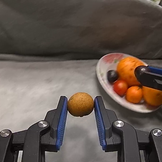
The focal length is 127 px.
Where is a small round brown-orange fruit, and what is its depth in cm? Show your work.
Location: (80, 104)
Edge pixels: (81, 92), (81, 117)
Size in pixels = 117 - 92 = 25 px
True size ≈ 2.3 cm
Distance from the camera = focal length * true size / size in pixels = 127 * 2.3 / 25 = 11.7 cm
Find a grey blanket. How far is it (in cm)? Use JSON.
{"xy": [0, 95], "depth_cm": 19.7}
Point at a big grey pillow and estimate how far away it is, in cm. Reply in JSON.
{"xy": [46, 16], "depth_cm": 22.7}
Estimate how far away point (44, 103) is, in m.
0.210
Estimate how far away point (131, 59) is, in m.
0.268
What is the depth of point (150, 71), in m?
0.155
